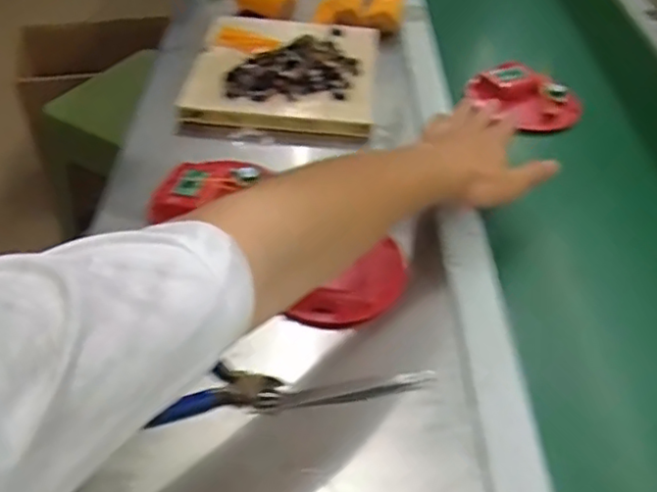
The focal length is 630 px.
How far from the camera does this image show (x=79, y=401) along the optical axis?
221 mm

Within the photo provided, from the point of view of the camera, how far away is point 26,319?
0.21m

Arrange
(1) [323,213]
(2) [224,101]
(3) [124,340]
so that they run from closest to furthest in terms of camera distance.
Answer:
(3) [124,340] → (1) [323,213] → (2) [224,101]

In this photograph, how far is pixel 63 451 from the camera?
0.737 feet

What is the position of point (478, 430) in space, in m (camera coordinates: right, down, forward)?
(0.099, 0.123, 0.419)

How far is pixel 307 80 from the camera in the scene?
26.13 inches

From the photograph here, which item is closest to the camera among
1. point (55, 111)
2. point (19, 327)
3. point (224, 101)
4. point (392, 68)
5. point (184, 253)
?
point (19, 327)

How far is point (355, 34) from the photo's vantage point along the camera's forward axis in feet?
2.49

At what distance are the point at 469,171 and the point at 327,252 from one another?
7.49 inches

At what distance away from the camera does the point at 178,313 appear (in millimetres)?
254

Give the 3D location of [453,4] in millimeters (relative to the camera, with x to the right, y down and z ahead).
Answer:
(279, -539, 1408)

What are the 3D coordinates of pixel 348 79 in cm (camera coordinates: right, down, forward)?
(2.2, -18.2, 68.9)

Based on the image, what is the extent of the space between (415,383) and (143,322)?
254 millimetres

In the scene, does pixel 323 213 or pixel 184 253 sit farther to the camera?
pixel 323 213

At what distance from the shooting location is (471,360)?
0.46 m

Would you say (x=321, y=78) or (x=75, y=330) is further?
(x=321, y=78)

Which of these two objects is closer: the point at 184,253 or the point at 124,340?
the point at 124,340

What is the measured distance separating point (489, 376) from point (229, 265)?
249mm

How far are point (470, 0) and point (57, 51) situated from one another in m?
0.97

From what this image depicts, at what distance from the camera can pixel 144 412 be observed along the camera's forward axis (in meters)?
0.26

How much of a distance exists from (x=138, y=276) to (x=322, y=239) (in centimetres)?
11.8

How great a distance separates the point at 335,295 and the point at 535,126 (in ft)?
1.11

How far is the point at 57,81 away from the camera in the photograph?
1340mm
